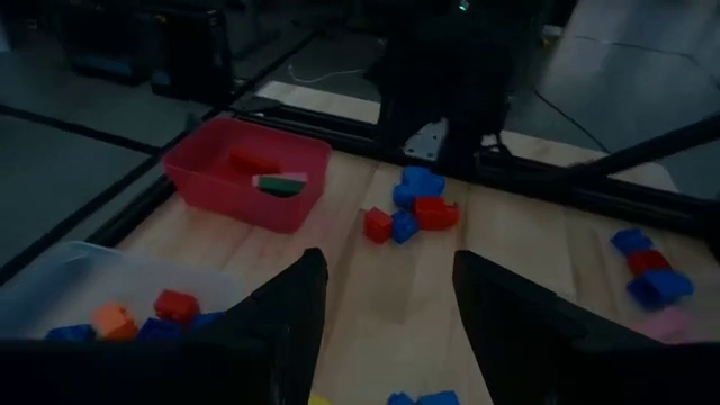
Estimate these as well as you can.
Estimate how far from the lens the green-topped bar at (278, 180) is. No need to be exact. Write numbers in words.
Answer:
Four hundred eighty-five millimetres
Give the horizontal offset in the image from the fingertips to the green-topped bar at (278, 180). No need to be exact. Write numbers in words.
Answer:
Left by one hundred twenty-three millimetres
